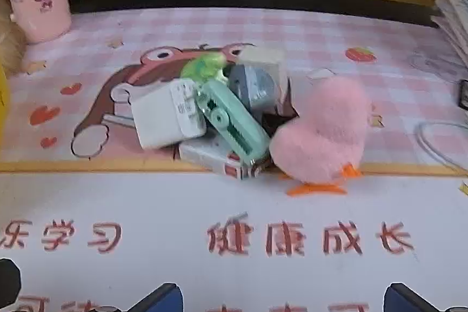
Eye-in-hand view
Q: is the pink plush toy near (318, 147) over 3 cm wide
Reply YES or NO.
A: YES
